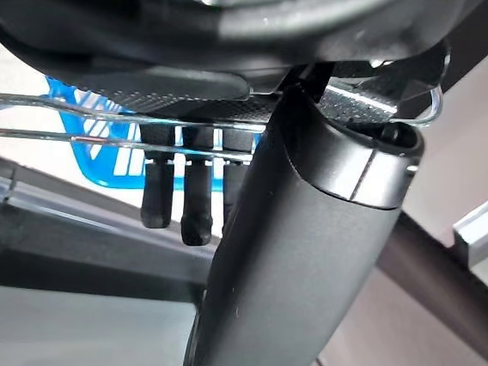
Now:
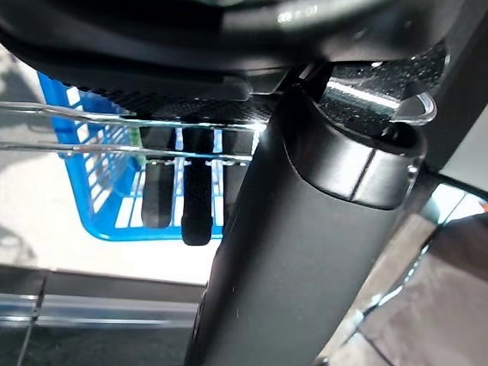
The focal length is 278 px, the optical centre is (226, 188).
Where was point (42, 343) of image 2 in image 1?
[8, 220]
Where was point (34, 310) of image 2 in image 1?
[7, 191]
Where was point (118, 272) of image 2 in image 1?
[82, 181]
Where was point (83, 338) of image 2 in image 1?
[45, 225]
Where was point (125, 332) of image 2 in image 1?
[82, 229]
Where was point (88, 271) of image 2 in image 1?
[57, 173]
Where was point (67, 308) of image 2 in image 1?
[36, 197]
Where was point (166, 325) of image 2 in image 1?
[116, 232]
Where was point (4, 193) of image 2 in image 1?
out of view
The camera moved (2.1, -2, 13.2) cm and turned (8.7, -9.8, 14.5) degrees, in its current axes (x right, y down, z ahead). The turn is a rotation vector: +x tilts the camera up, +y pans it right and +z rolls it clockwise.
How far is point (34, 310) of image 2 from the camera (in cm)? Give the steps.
Match in image 1: (7, 191)
Lens distortion: small
Corrected for the turn = (7, 191) rotated by (-8.7, 9.8, -14.5) degrees = (83, 276)
Disparity in x = 83 − 34 = 49 px
Pixels from centre = 83 − 226 = -143 px
Depth = (focal length × move right − pixels from centre × move ahead) ÷ disparity = (278 × 2.1 − (-143) × 13.2) ÷ 49 = (583.8 − (-1887.6)) ÷ 49 = 2471.4 ÷ 49 = 50.4 cm
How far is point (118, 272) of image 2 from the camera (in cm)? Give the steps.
Match in image 1: (82, 181)
Lens distortion: small
Corrected for the turn = (82, 181) rotated by (-8.7, 9.8, -14.5) degrees = (144, 251)
Disparity in x = 144 − 118 = 26 px
Pixels from centre = 144 − 226 = -82 px
Depth = (focal length × move right − pixels from centre × move ahead) ÷ disparity = (278 × 2.1 − (-82) × 13.2) ÷ 26 = (583.8 − (-1082.4)) ÷ 26 = 1666.2 ÷ 26 = 64.1 cm
